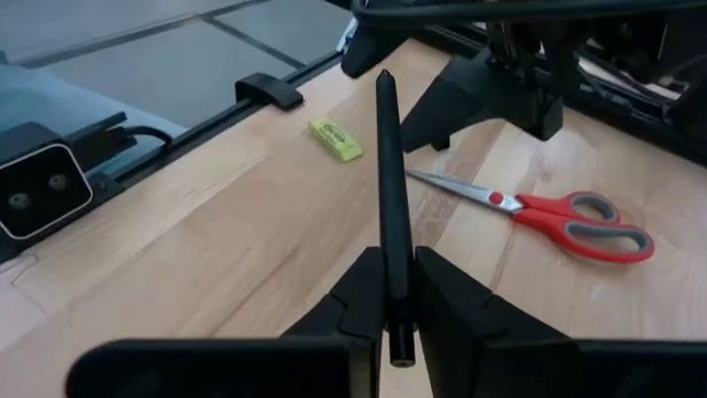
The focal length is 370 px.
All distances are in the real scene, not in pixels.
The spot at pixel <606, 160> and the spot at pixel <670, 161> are 8.7 cm apart.
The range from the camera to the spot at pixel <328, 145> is 30.1 cm.
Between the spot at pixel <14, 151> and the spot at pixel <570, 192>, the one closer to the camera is the spot at pixel <14, 151>.
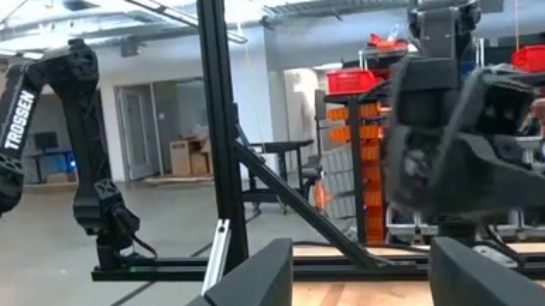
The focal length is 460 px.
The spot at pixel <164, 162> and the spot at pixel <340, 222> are 350.6 cm apart.
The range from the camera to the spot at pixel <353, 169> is 272.5 cm.
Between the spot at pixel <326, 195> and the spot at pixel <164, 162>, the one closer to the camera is the spot at pixel <326, 195>.
